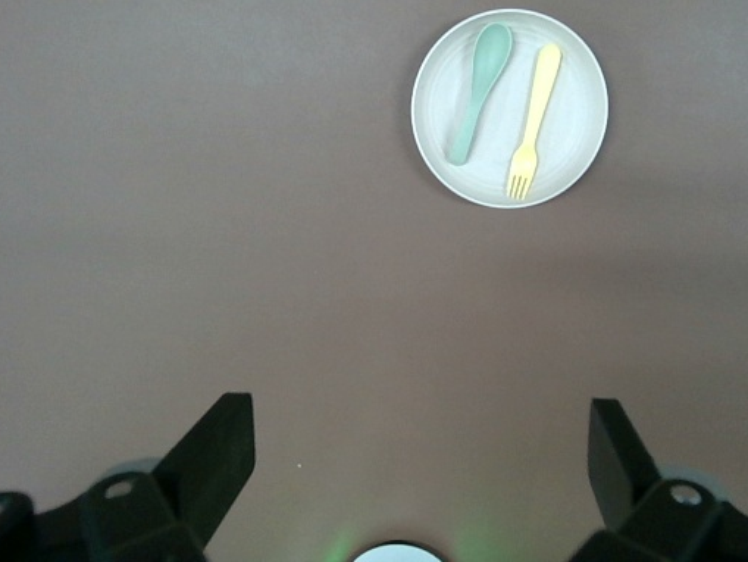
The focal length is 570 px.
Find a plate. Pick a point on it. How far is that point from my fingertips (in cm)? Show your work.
Where the fingertips would meet: at (422, 430), depth ≈ 16.4 cm
Plate: at (579, 114), depth ≈ 59.5 cm
Forward = object depth − fingertip depth = 59.5 − 16.4 = 43.1 cm
Right of the fingertips ≈ 13.7 cm
Down from the fingertips ≈ -16.8 cm
Total distance = √(forward² + right² + down²) = √(43.1² + 13.7² + (-16.8)²) = 48.2 cm
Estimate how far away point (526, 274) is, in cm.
63.7
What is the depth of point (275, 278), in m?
0.639
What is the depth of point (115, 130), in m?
0.607
